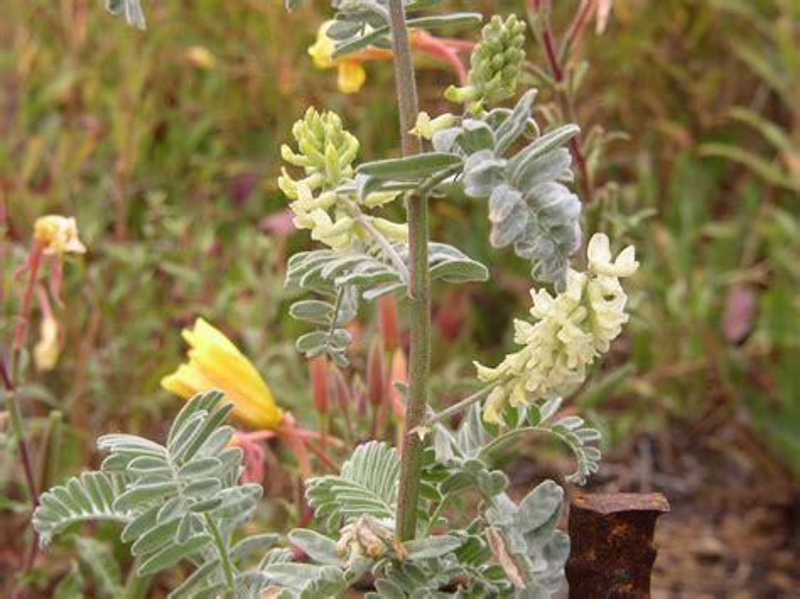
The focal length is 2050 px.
### the flower bud at column 375, row 373 how wide
Report lengths in millimeters. No need to be exact. Digits only.
6

### Along whichever side is longest, how long is the white flower cluster at column 564, row 333? Report lengths in millimeters. No need to be exact. Digits only.
50

### Ignore everything else; how wide is the yellow petal at column 223, row 377? Report lengths in millimeters. No need to be exact. Digits only.
22

### Farther one, the yellow petal at column 223, row 377 or the green stem at column 461, row 404?
yellow petal

